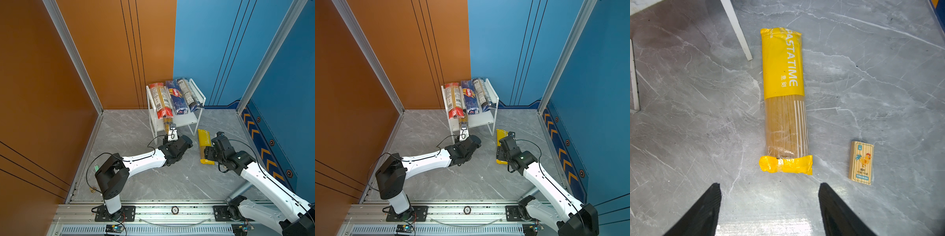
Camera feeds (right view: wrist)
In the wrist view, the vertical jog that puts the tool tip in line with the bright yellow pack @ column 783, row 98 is 0.5 cm up.
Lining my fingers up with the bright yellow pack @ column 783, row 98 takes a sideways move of 2.4 cm to the right.
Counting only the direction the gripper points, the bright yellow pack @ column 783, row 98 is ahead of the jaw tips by 16.1 cm.
